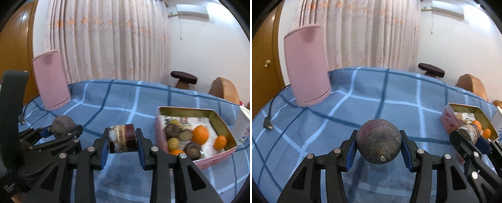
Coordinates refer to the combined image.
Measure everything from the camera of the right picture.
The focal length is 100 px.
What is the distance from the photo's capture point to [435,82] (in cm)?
27.4

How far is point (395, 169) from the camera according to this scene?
125 mm

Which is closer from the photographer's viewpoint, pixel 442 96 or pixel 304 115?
pixel 304 115

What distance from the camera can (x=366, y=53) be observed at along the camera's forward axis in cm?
107.3

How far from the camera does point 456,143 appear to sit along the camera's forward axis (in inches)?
3.05

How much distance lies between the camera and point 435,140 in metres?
0.165

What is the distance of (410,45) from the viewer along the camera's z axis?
65.37 inches

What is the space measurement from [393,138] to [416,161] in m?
0.031

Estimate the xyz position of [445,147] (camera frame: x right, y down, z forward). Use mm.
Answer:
(140, 82, 150)

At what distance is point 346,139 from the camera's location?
0.163 metres

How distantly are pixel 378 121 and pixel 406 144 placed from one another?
0.121 feet

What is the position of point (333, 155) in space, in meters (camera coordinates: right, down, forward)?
(-0.038, 0.040, 0.067)

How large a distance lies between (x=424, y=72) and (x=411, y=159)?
2.636 metres

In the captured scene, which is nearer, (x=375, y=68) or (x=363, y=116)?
(x=363, y=116)

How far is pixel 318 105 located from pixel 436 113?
0.330 meters

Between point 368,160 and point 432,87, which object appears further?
point 432,87

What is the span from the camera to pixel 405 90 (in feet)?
0.909
